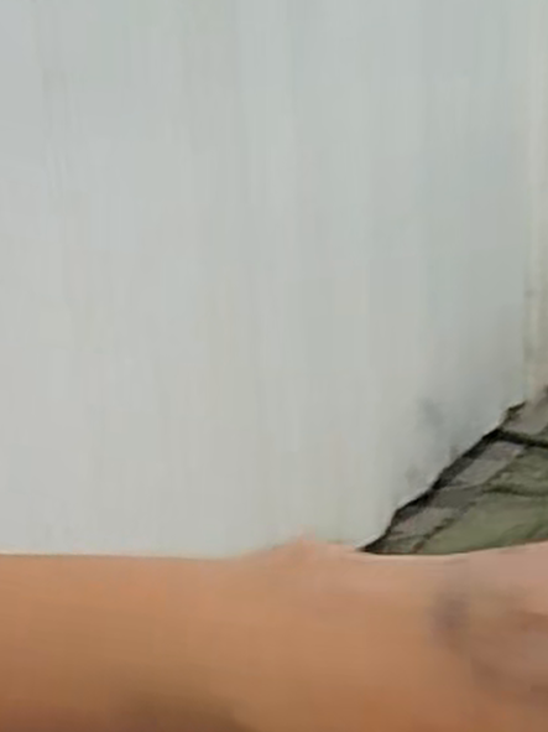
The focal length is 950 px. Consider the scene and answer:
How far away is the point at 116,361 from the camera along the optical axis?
1.559 m

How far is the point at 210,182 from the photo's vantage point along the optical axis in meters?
1.474

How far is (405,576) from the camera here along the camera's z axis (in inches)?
9.18

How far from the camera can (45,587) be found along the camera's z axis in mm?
290

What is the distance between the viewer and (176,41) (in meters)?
1.300

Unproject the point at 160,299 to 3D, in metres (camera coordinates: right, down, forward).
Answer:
(-0.193, -0.108, 1.586)

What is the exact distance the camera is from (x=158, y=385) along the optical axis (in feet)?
5.532

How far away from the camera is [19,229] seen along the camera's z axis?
154.0 cm

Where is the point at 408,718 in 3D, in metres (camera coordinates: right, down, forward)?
(0.029, 0.076, 0.206)

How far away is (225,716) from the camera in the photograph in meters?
0.230

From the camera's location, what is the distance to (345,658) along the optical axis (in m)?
0.221
